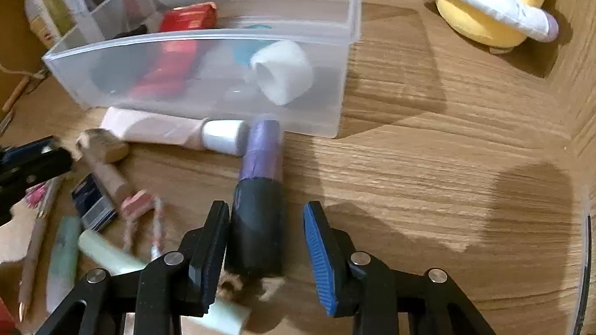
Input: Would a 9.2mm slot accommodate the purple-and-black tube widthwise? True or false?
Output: False.
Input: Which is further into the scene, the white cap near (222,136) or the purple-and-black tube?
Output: The white cap is the more distant one.
